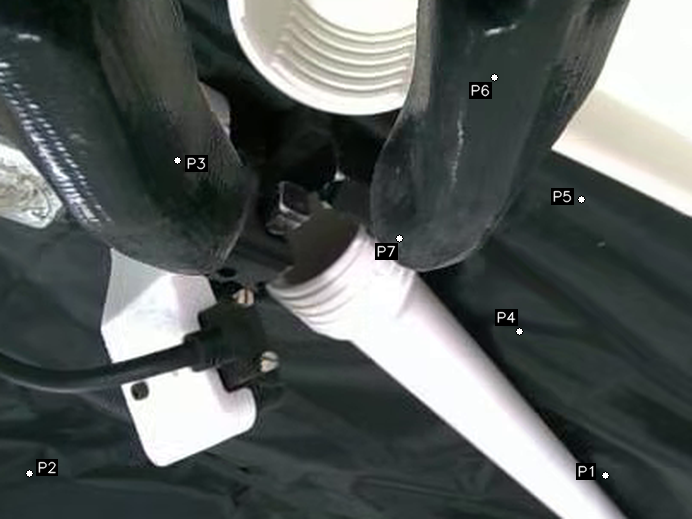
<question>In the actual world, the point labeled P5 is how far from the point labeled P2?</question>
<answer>Just about 0.495 metres.</answer>
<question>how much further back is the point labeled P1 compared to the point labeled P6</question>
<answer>The point labeled P1 is farther by 0.328 metres.</answer>
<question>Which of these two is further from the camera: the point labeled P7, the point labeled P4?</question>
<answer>That's the point labeled P4.</answer>
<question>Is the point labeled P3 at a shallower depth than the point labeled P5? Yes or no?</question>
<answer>yes</answer>
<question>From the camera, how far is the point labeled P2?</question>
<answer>It's roughly 0.546 metres from the lens.</answer>
